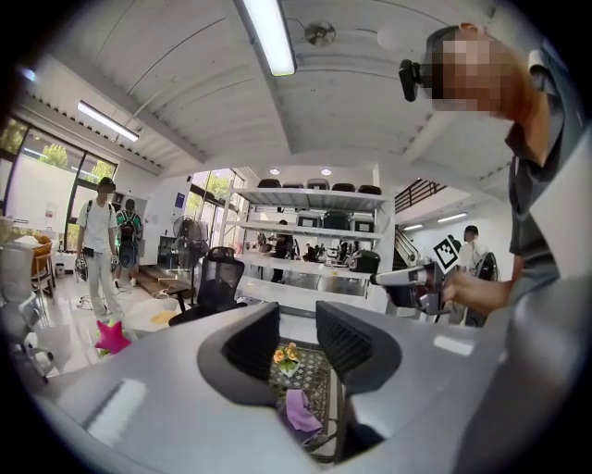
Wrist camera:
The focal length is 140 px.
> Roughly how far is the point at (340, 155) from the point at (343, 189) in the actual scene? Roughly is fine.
It comes to 0.8 metres.
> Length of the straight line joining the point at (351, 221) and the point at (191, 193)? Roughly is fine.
Somewhere around 5.3 metres.
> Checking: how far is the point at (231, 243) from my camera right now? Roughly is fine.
6.4 metres or so.
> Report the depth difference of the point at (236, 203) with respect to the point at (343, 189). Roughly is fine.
Estimated 5.4 metres.
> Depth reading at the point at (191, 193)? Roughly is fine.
The point at (191, 193) sits about 4.1 metres away.
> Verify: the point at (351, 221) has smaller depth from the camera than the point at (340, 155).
yes
